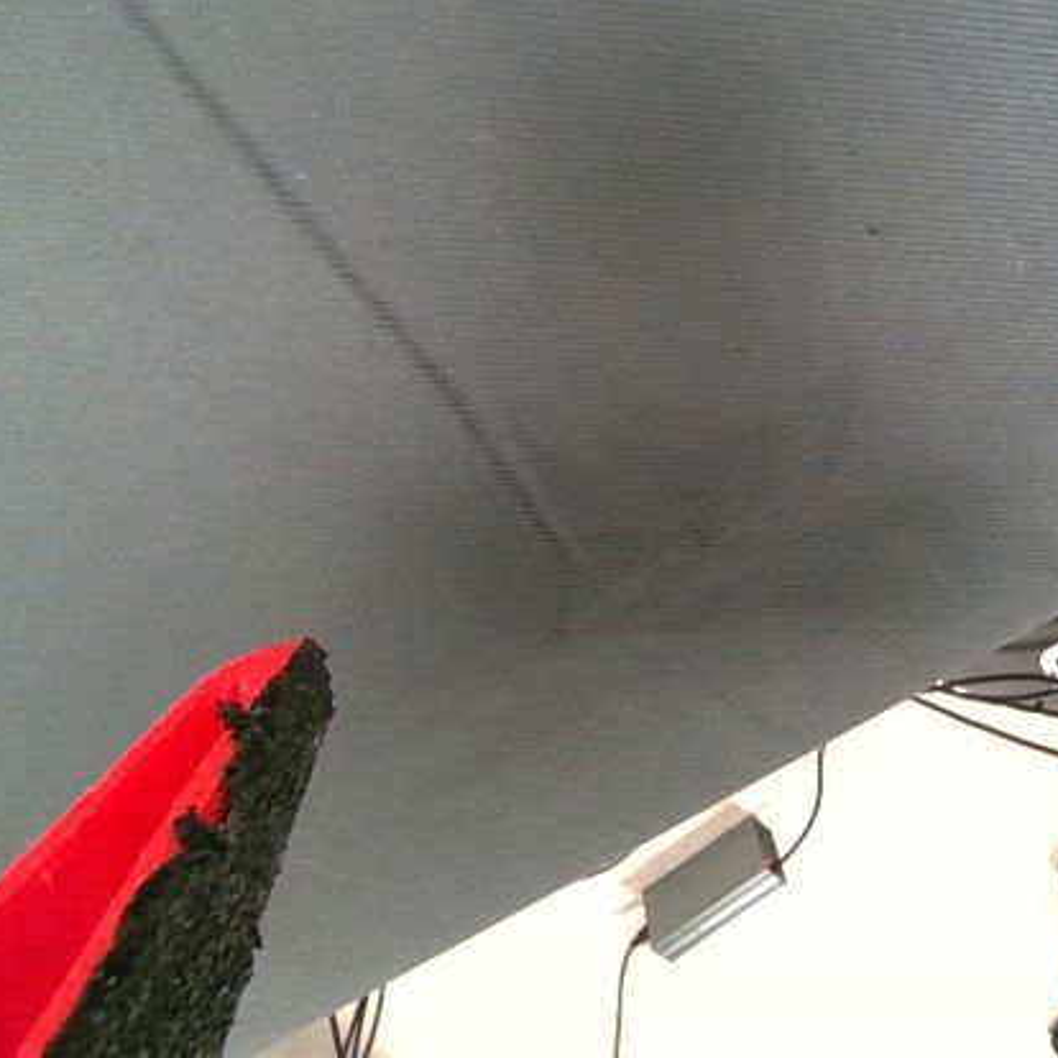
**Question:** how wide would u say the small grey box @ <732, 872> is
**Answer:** approx. 9.4 centimetres

